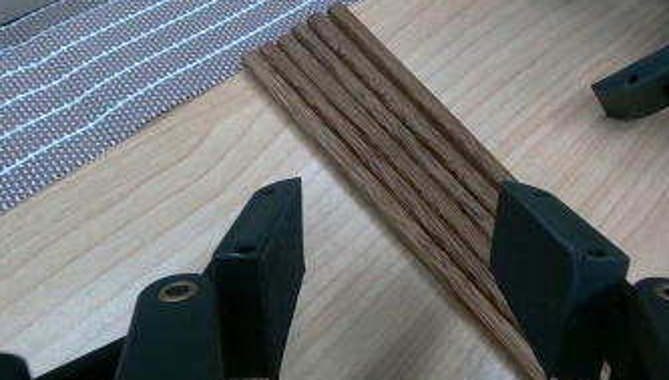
The surface at (477, 13) lies at roughly 18.1 cm from the camera.
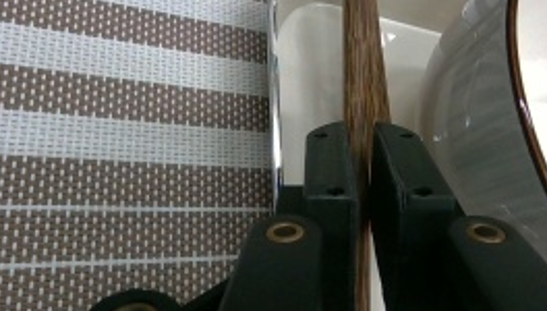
The surface at (131, 185) lies at roughly 11.6 cm from the camera.
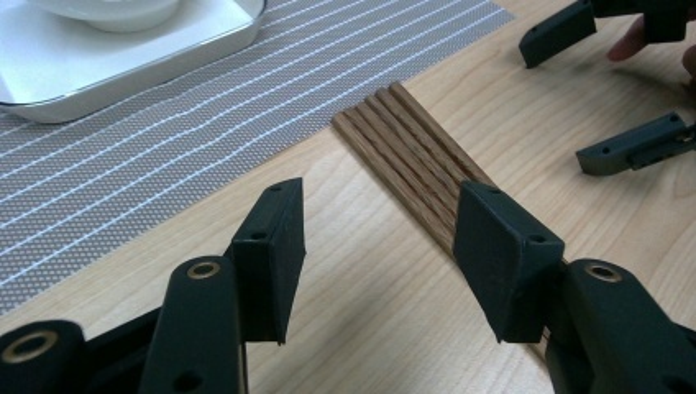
The surface at (25, 51) lies at roughly 19.4 cm from the camera.
